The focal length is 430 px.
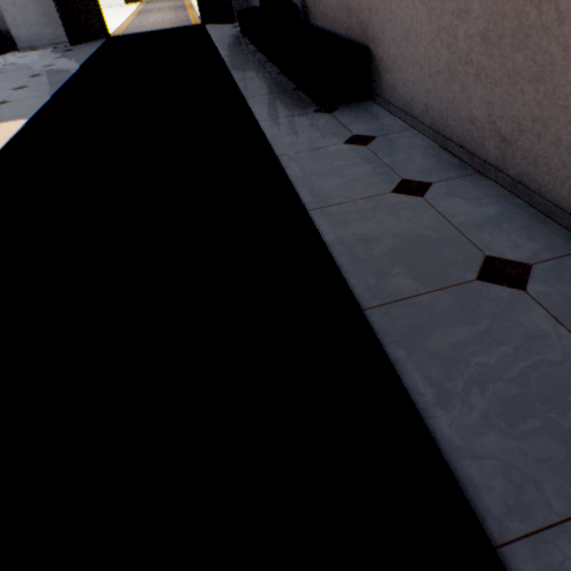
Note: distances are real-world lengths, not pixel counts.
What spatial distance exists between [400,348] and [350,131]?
1.95 metres

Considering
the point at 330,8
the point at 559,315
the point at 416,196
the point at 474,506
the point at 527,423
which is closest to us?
the point at 474,506

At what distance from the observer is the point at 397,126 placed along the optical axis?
2782 millimetres

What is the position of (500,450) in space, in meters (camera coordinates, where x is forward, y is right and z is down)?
(1.02, 0.52, 0.39)

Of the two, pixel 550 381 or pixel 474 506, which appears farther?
pixel 550 381

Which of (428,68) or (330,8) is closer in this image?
(428,68)

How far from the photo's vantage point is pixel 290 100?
357 cm

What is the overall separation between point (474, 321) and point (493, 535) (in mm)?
623

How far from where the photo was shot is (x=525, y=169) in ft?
5.90

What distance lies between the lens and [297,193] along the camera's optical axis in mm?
2178

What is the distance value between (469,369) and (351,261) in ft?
2.09

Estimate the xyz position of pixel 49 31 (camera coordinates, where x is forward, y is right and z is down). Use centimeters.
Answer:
(811, -435, -477)

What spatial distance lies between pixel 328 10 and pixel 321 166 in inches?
91.8

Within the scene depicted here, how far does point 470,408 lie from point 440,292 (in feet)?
1.53

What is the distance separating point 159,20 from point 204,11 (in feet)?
7.82

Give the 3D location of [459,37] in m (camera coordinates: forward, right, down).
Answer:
(2.00, 0.88, -1.25)

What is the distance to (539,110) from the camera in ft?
5.33

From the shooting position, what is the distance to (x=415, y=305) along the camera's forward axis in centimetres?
144

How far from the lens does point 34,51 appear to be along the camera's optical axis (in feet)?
26.6

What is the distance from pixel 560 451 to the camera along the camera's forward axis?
0.99 m

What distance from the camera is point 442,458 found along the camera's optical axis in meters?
1.02

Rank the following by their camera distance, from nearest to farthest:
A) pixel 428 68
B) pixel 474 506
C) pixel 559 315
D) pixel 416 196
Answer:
1. pixel 474 506
2. pixel 559 315
3. pixel 416 196
4. pixel 428 68

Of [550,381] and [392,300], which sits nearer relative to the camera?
[550,381]
